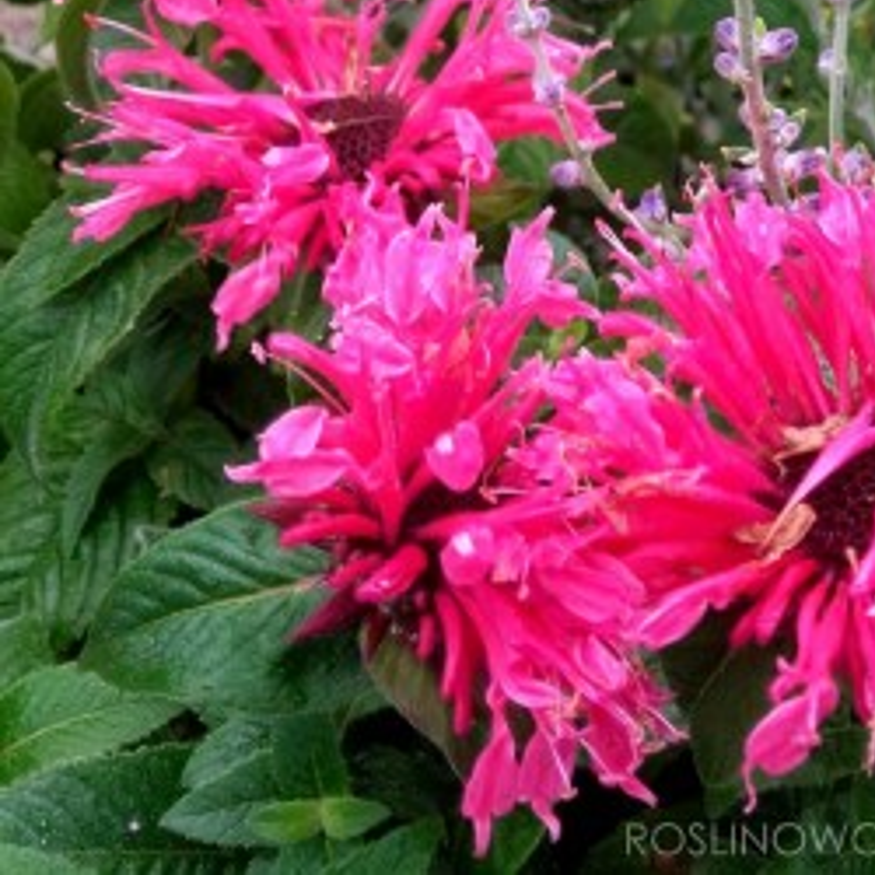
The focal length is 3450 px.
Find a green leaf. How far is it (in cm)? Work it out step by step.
Position in the image: (225, 624)
Edges: (110, 593), (372, 691)
Span in pixels = sqrt((372 - 110)^2 + (691 - 593)^2) = 280 px
Actual span ≈ 3.6 cm
Depth = focal length * actual span / span in pixels = 3450 * 3.6 / 280 = 44.4 cm
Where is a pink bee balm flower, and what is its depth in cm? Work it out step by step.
Position in the image: (463, 512)
Edges: (365, 232), (554, 827)
Span in pixels = sqrt((554 - 365)^2 + (827 - 232)^2) = 624 px
Actual span ≈ 7.5 cm
Depth = focal length * actual span / span in pixels = 3450 * 7.5 / 624 = 41.5 cm
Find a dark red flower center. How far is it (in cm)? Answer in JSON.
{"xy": [859, 498], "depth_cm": 40.5}
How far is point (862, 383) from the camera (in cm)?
41.8
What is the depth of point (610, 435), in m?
0.413
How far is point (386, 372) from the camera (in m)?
0.411
